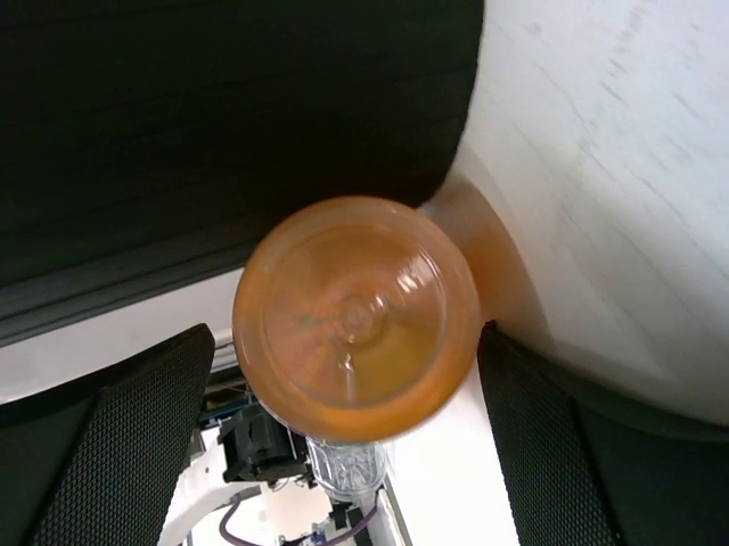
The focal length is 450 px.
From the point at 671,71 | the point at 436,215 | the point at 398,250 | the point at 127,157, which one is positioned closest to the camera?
the point at 671,71

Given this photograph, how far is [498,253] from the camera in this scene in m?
0.12

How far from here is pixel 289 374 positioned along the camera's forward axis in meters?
0.11

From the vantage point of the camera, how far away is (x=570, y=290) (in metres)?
0.10

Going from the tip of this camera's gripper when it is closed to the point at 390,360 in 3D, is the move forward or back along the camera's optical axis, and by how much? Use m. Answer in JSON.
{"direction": "back", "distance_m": 0.035}

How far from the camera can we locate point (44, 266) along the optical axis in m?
0.10

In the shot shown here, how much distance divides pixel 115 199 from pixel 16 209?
0.02 metres

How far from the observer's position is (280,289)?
11.4 centimetres

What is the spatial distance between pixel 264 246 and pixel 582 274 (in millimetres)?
74

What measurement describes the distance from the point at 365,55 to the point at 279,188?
3.9 centimetres

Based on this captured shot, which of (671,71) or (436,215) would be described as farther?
(436,215)

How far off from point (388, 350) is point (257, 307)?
0.115 ft

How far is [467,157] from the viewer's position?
12.4 centimetres

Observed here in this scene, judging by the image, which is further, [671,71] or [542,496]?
[542,496]

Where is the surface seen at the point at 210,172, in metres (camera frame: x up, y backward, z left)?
(0.025, -0.104, 0.036)

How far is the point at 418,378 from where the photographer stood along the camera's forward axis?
0.11m

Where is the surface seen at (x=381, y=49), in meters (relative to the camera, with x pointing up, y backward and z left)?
(0.052, -0.099, -0.004)

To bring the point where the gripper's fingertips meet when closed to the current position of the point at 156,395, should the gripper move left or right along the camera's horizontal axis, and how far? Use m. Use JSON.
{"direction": "left", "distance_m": 0.044}

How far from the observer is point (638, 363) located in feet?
0.28

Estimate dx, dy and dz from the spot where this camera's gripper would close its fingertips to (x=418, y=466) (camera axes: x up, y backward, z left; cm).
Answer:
(-10.5, -13.9, -4.1)

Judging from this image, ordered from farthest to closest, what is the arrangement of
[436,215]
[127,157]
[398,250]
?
1. [436,215]
2. [398,250]
3. [127,157]

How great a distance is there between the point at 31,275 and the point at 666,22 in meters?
0.13

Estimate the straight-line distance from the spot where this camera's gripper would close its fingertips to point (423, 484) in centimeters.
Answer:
18.8

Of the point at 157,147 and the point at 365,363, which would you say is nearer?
the point at 157,147

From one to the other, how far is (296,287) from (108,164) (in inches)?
1.97

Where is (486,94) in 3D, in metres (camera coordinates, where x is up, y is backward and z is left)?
(0.045, -0.107, -0.029)

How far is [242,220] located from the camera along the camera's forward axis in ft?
0.40
